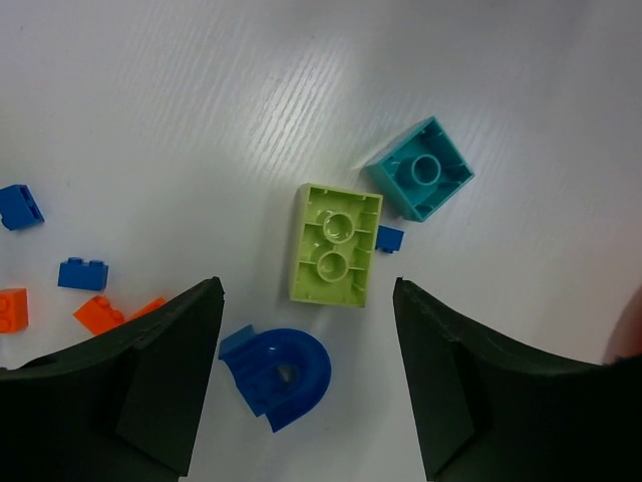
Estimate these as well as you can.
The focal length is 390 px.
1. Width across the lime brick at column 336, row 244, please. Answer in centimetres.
Roughly 3.3 centimetres.
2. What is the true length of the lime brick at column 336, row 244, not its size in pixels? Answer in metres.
Roughly 0.047 metres.
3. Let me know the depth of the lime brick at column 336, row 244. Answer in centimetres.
Roughly 16.3 centimetres.
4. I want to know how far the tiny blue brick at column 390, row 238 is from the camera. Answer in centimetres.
Roughly 18.0 centimetres.
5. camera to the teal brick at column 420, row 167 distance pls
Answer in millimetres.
Roughly 170 millimetres.
